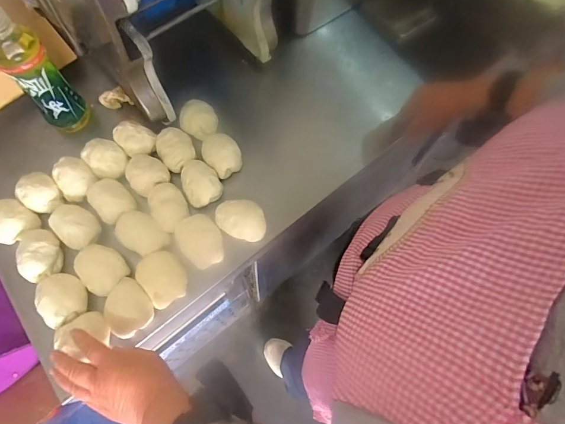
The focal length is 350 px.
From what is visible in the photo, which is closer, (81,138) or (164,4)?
(164,4)

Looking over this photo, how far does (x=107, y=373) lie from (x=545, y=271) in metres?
0.412

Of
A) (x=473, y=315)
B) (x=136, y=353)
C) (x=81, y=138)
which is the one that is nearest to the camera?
(x=473, y=315)

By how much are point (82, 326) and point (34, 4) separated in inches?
22.10

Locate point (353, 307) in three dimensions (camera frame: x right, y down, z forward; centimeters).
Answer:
(5.0, 6.8, 25.6)

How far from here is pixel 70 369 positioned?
1.291 feet

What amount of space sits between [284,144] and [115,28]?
405 mm

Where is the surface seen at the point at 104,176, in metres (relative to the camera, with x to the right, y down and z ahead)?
(-0.292, -0.059, 0.552)

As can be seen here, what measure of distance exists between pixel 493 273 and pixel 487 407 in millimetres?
68

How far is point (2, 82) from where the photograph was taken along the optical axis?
0.567m

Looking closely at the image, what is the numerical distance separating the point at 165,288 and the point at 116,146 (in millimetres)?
254

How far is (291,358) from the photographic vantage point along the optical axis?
47.09 inches

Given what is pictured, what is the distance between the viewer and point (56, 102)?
1.764 feet

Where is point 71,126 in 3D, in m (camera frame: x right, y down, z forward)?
(-0.381, -0.155, 0.598)

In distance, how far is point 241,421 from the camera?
35.5cm

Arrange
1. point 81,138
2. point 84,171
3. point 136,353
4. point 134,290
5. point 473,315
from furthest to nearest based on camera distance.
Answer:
point 81,138 → point 84,171 → point 134,290 → point 136,353 → point 473,315

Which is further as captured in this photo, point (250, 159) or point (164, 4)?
point (250, 159)

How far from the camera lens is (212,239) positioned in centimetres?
51.1

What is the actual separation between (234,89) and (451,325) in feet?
2.032

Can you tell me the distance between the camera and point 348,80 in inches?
30.18

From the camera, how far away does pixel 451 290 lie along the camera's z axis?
207mm

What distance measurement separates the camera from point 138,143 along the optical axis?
0.563 metres

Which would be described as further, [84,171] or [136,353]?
[84,171]
